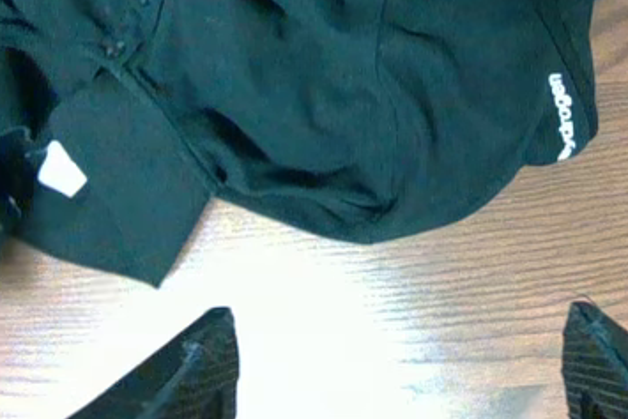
Query: What forward advance puts the fingertips level with the little white logo seen at column 565, row 101 in mm?
Result: About 238 mm
Query: Hey, is the hand aimed at the fabric seen at column 282, row 34 to within about 32 mm? Write 1 for yes and 0 for no.
Result: 0
Query: Estimate how far the little white logo seen at column 565, row 101 sits to the left or right of the gripper tips. Give it in mm.
Result: Right by 95 mm
